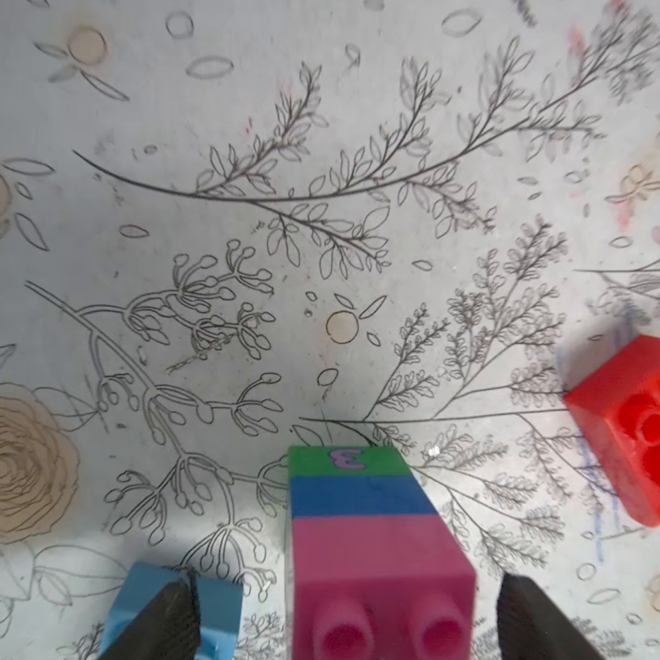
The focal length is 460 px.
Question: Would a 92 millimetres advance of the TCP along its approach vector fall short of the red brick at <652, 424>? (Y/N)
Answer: N

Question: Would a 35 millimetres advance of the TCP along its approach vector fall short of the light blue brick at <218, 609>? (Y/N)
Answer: N

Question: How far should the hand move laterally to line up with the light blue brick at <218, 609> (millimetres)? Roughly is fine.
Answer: Left by 32 millimetres

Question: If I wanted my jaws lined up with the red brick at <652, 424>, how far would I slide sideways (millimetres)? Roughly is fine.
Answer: Right by 83 millimetres

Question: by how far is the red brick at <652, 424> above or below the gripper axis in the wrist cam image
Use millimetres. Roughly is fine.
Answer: Up by 13 millimetres

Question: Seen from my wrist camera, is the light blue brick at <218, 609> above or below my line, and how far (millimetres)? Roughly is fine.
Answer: Down by 27 millimetres

